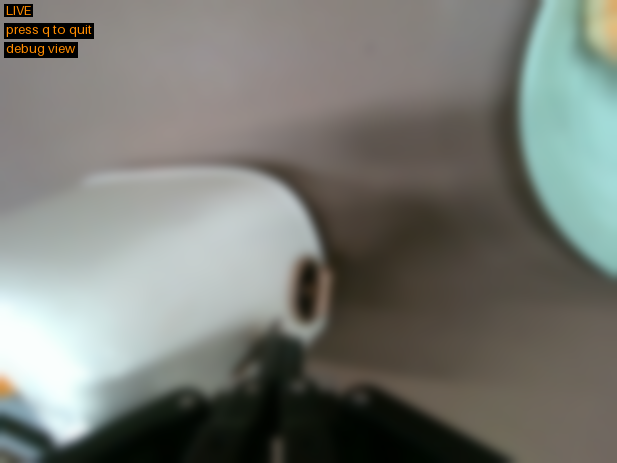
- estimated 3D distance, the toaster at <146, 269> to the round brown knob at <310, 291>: 10 centimetres
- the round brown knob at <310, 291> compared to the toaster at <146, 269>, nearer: the toaster
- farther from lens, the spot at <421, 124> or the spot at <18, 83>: the spot at <18, 83>
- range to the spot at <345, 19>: 19 centimetres
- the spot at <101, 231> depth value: 16 centimetres
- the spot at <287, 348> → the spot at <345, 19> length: 16 centimetres
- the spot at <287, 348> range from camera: 14 centimetres
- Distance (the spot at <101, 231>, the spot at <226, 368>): 8 centimetres
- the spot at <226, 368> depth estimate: 15 centimetres
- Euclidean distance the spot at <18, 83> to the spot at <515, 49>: 37 centimetres
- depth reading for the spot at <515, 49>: 16 centimetres
